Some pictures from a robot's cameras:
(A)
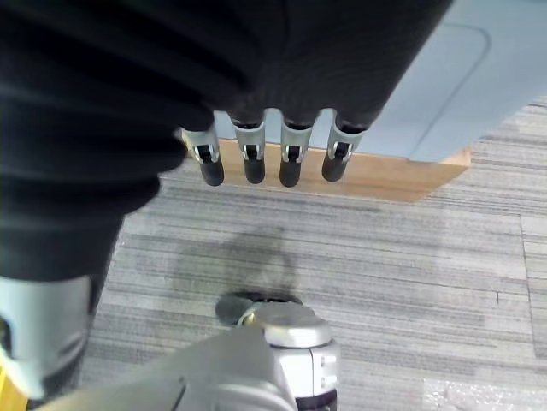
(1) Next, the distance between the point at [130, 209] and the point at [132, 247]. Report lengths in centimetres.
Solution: 59.5 centimeters.
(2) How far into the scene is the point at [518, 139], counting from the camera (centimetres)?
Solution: 69.5 centimeters.
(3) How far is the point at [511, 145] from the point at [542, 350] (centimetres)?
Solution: 48.4 centimeters.
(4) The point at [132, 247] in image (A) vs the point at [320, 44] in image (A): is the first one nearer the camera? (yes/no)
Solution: No.
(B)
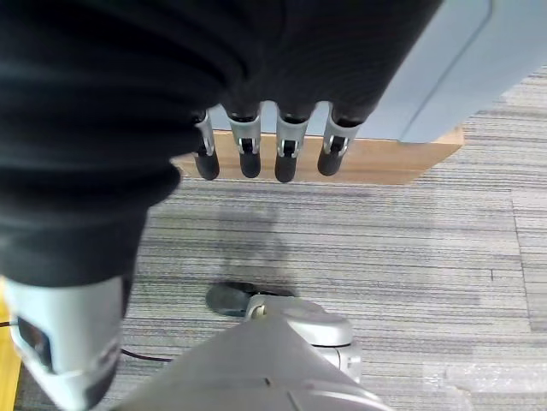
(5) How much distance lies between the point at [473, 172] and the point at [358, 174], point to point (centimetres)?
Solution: 30.6 centimeters.
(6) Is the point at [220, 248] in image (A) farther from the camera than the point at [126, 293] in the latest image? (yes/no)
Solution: Yes.
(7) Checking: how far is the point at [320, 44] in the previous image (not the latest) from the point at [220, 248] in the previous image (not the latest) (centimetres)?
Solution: 56.6 centimeters.
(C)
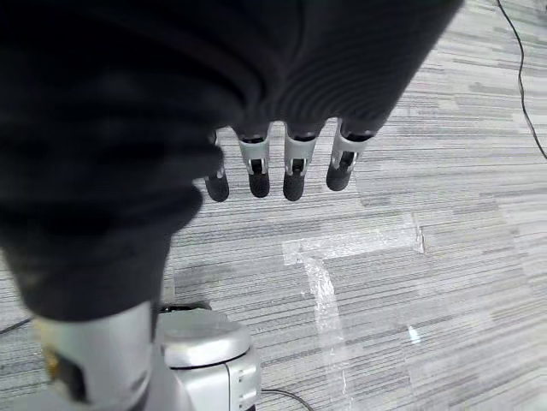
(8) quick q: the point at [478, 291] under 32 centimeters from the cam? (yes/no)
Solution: No.
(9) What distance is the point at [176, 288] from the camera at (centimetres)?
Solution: 53.2 centimeters.
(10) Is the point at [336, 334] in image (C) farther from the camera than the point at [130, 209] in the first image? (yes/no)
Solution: Yes.
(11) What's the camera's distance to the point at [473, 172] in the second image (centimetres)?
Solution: 63.9 centimeters.
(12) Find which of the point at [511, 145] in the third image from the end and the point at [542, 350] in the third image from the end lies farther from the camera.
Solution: The point at [511, 145] in the third image from the end.
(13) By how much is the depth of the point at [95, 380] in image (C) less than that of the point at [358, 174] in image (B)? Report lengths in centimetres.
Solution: 48.8 centimeters.
